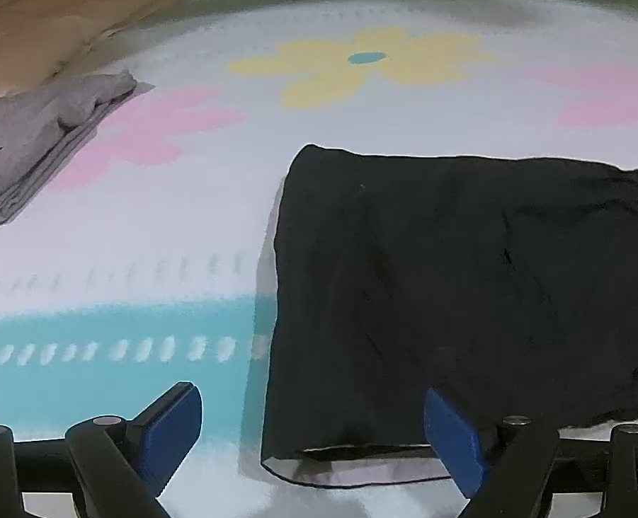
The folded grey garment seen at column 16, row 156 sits 47.9cm from the camera.
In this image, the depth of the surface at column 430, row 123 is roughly 48.7cm.
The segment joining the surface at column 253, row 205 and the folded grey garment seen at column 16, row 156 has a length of 27.6cm.
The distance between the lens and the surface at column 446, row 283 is 28.7cm.
